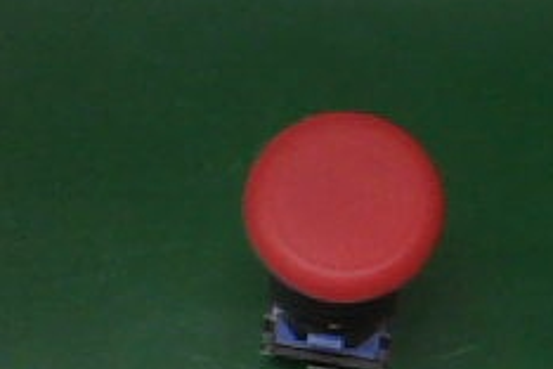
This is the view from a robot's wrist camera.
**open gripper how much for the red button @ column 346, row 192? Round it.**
0.04 meters

